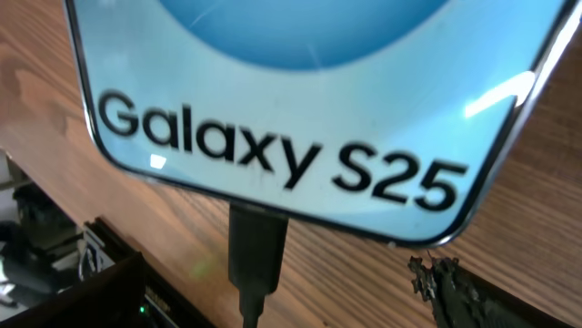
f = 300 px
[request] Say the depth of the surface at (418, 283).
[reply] 0.169 meters.
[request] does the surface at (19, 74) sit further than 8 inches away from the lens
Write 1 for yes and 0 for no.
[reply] 1
